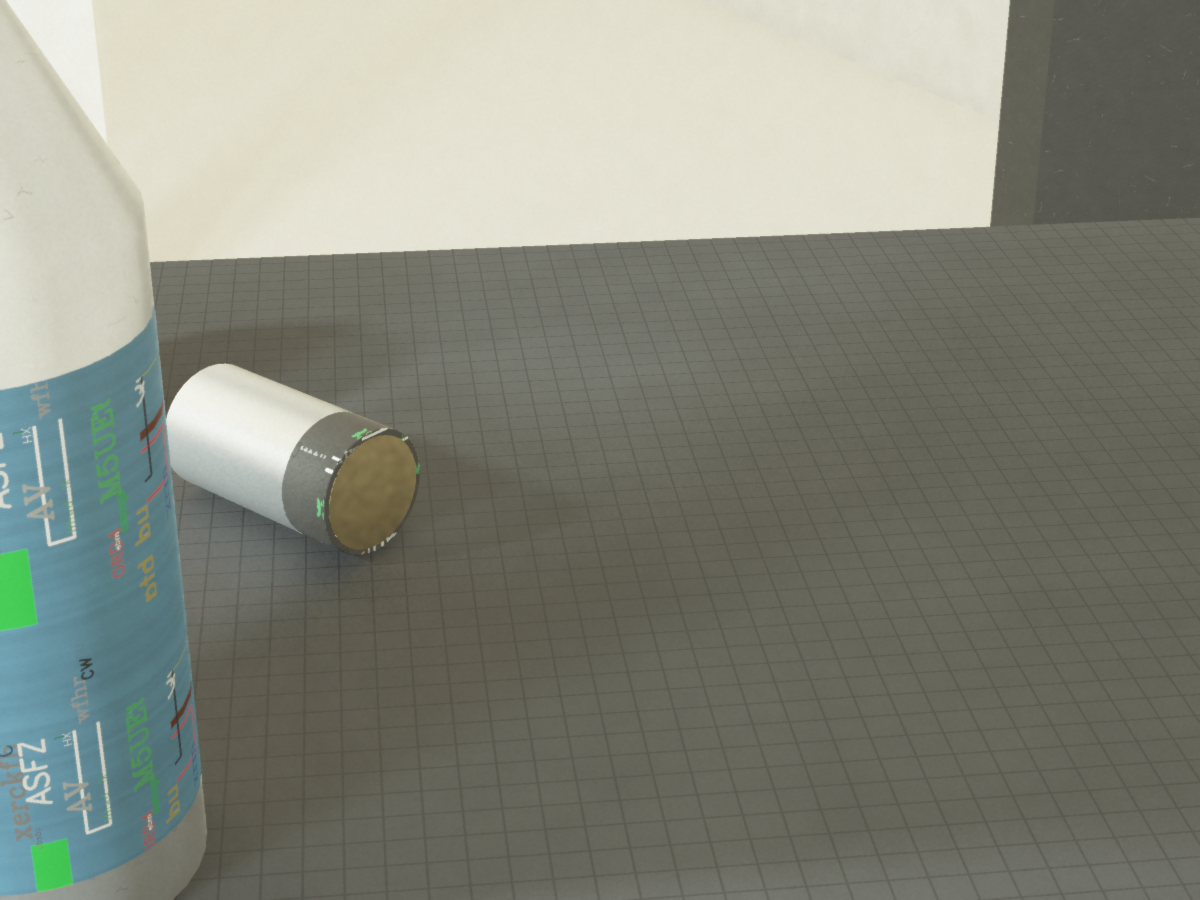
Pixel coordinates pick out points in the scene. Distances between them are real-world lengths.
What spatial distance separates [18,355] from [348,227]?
2.65 m

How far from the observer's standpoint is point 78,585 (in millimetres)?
362

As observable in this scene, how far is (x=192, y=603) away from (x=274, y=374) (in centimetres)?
13.4

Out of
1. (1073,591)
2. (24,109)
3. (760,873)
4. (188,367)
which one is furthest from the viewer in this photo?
(188,367)

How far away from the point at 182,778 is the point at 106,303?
0.330ft

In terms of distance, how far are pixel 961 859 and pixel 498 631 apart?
12.9 cm

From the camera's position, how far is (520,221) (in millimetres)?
2981

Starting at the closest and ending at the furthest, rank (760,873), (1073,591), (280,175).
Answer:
1. (760,873)
2. (1073,591)
3. (280,175)

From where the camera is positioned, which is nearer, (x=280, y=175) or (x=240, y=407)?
(x=240, y=407)

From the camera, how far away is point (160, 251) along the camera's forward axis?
287.4cm

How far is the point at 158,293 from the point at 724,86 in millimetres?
2970

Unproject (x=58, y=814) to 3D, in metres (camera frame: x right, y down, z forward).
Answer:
(-0.097, 0.065, 0.378)

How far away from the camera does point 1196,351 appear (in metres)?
0.64

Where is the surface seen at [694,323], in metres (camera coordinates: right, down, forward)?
(0.030, -0.040, 0.660)

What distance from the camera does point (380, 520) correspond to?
526mm

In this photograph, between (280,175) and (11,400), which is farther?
(280,175)

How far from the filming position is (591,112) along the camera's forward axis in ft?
11.30

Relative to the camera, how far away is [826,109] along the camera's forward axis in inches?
136.20

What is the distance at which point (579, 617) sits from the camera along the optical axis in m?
0.50

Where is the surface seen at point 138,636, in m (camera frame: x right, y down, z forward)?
(-0.083, 0.033, 0.377)

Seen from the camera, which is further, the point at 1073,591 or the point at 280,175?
the point at 280,175

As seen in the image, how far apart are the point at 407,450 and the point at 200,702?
0.09 metres

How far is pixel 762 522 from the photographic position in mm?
542
